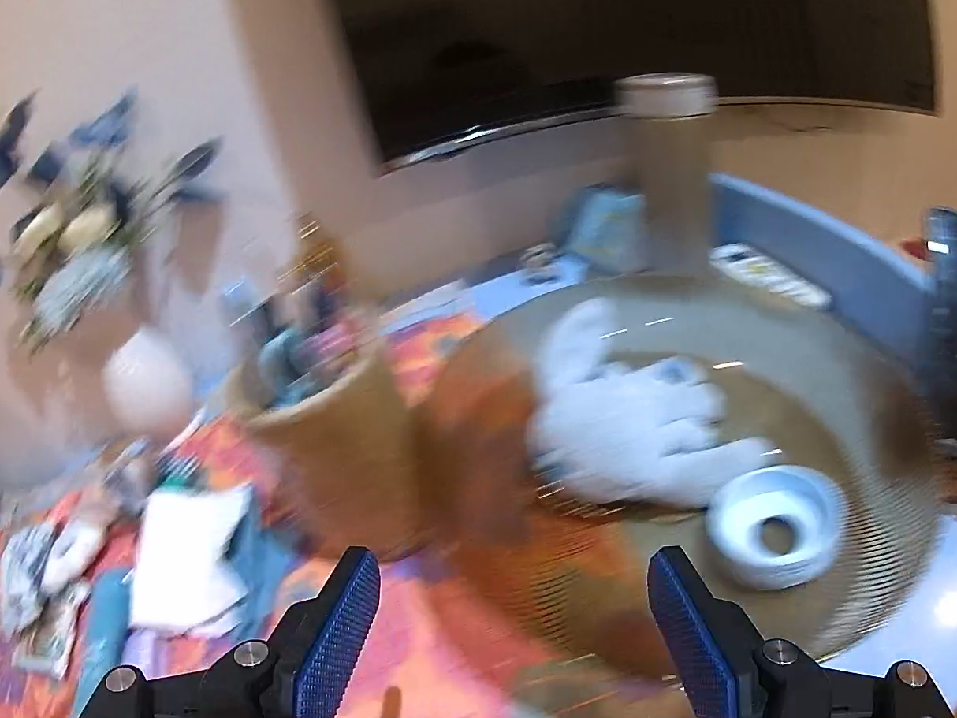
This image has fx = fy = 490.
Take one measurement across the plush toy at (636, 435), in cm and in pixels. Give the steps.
Actual span ≈ 13.9 cm
Endpoints: (544, 333), (701, 508)
Apparent span = √((701 - 544)² + (508 - 333)²) = 235 px
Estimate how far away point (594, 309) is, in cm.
29.9
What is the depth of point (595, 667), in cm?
20.5
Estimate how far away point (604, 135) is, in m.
0.49
